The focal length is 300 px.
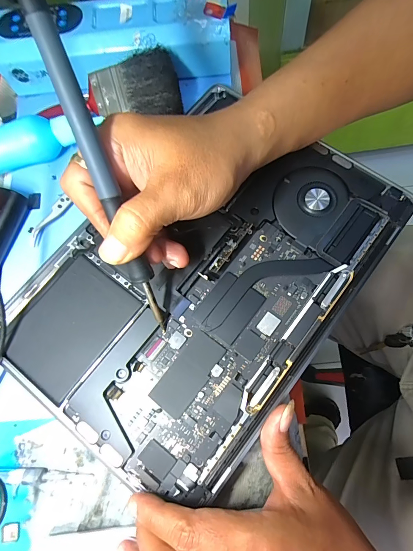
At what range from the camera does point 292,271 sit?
0.760 feet

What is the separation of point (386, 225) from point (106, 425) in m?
0.256

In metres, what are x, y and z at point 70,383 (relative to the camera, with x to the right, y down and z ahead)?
(-0.097, 0.078, 0.220)

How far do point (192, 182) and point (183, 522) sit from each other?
19.3 cm

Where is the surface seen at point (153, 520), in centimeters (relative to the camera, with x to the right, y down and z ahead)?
(-3.1, 14.4, 17.1)

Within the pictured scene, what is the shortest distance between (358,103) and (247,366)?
22.2 cm

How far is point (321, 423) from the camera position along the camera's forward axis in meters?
0.735

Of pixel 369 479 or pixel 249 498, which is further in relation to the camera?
pixel 369 479

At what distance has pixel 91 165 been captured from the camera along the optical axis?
17.3 centimetres

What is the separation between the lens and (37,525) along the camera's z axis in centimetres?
21.1

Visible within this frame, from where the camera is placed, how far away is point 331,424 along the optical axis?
0.755 m

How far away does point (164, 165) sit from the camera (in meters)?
0.180

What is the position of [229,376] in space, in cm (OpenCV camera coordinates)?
(1.6, 7.2, 21.1)

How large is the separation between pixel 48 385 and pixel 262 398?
15.4 cm

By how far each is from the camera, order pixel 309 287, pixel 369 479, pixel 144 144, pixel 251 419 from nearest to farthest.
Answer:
pixel 144 144 → pixel 251 419 → pixel 309 287 → pixel 369 479

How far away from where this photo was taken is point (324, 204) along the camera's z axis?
24.3 centimetres

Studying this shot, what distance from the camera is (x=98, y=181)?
0.580 feet

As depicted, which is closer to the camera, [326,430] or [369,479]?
[369,479]

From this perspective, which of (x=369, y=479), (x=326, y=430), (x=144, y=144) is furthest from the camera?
(x=326, y=430)

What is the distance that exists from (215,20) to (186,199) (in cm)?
19.5

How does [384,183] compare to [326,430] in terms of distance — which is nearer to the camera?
[384,183]

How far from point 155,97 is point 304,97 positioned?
130 millimetres

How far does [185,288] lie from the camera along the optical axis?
0.235 metres
